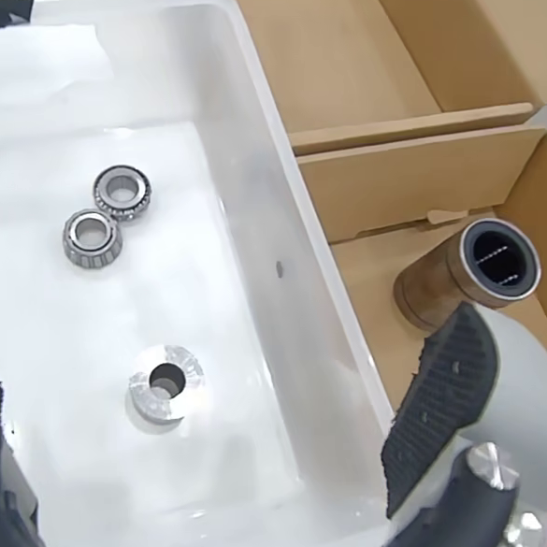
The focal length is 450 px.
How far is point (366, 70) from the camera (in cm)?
36.9
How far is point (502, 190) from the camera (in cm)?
31.9
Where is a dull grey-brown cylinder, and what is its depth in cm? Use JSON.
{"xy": [487, 265], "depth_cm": 26.3}
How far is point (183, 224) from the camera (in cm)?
31.1
